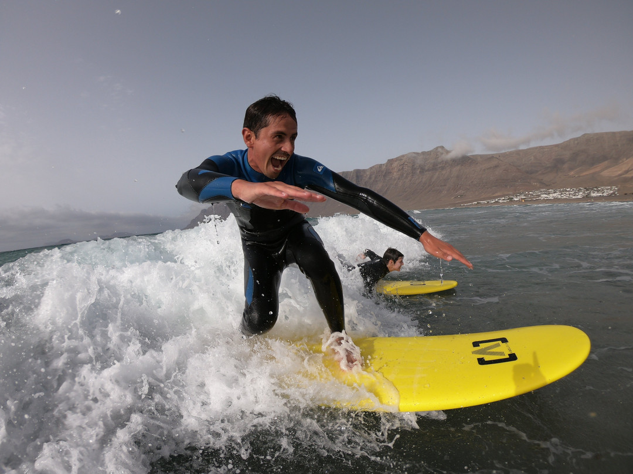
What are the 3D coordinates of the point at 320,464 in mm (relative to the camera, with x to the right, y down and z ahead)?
(24, 1236, 1721)

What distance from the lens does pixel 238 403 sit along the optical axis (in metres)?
2.26

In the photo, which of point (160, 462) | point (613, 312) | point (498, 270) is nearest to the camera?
point (160, 462)

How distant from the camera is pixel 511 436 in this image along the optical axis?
182cm

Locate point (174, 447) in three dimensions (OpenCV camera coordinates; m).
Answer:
(-0.85, 1.26, 1.90)

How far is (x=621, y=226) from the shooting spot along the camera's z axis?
1003 cm

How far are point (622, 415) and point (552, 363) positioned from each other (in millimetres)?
400

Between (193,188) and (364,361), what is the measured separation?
192 cm

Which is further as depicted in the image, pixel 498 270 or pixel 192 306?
pixel 498 270

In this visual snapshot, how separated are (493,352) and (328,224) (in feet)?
32.3

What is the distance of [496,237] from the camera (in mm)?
11039

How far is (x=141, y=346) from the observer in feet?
9.60

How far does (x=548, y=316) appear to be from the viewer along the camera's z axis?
11.5ft

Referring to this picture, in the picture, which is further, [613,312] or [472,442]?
[613,312]

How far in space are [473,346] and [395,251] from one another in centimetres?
319

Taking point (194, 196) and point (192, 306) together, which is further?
point (192, 306)

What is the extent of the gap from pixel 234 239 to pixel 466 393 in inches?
207

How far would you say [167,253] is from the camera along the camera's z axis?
861cm

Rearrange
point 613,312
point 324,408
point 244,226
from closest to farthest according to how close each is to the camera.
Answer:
point 324,408 < point 244,226 < point 613,312

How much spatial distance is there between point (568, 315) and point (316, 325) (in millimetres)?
2746

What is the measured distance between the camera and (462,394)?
2.11 m

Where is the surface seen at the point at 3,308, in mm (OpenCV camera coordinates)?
(-3447, 785, 3484)

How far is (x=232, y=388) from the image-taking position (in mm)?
2359
